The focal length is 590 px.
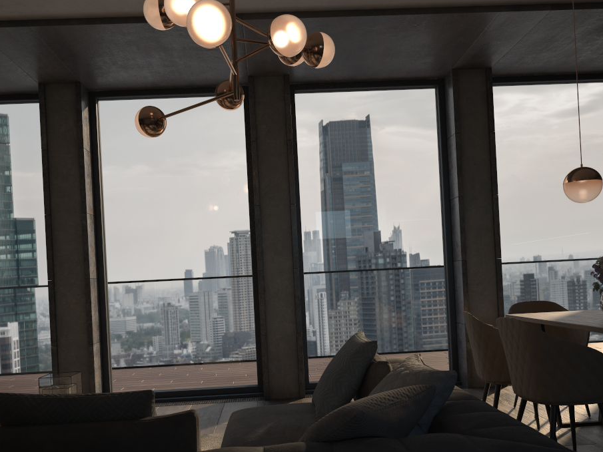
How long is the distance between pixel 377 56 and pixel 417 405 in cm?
391

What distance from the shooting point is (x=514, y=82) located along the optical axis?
6.01m

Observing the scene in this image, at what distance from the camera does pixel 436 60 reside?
5457mm

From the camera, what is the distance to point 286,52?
2864mm

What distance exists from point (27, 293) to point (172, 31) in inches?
113

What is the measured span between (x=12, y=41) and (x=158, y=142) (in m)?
1.57

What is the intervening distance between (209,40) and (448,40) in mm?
3075

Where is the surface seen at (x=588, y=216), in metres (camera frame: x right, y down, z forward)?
(2.86, -0.09, 5.95)

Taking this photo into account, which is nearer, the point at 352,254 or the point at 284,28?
the point at 284,28

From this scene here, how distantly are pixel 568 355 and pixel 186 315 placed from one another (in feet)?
12.0

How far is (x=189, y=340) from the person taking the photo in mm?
5609

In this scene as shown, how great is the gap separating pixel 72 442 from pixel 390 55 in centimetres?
440

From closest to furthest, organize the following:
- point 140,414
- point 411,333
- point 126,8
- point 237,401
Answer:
1. point 140,414
2. point 126,8
3. point 237,401
4. point 411,333

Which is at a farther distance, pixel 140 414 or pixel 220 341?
pixel 220 341

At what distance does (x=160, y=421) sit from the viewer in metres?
1.79

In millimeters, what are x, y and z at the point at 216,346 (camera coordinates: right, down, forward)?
(-822, 1170, 5622)

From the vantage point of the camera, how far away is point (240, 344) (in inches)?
222

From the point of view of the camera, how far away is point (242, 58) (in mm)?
3135

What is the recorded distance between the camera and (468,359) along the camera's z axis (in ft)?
17.9

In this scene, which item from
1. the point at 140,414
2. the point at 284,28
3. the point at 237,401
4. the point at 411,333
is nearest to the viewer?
the point at 140,414

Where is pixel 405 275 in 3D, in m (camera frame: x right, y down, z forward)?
(1.02, 0.49, 5.79)

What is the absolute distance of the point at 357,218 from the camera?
582cm

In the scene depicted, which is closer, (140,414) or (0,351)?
(140,414)
